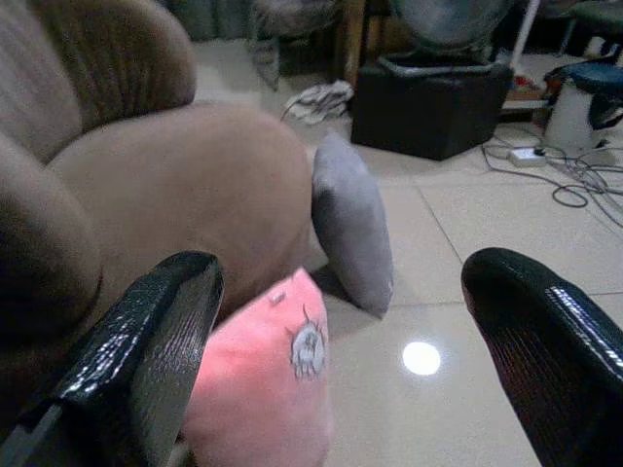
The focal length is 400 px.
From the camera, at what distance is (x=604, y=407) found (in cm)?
6.0

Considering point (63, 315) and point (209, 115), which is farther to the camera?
point (209, 115)

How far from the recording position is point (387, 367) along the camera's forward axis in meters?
0.843

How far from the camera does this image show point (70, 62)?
83.1cm

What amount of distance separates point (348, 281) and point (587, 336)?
856mm

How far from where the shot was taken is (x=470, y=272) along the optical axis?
3.78 inches

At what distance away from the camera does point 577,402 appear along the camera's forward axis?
2.51 inches

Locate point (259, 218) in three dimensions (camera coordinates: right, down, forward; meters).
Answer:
(-0.083, -0.021, 0.616)

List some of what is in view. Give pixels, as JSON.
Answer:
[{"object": "crumpled cloth", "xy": [316, 97]}, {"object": "black box", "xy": [428, 102]}]

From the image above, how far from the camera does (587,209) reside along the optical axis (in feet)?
4.258

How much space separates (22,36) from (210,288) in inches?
36.04

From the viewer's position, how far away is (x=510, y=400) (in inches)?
3.30

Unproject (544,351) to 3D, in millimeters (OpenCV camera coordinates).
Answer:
(41, 21, 71)

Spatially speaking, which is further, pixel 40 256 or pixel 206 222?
pixel 206 222

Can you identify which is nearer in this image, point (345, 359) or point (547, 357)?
point (547, 357)

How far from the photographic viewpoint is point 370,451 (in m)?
0.713

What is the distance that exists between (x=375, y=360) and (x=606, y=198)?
3.486 feet

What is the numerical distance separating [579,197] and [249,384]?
1345 mm
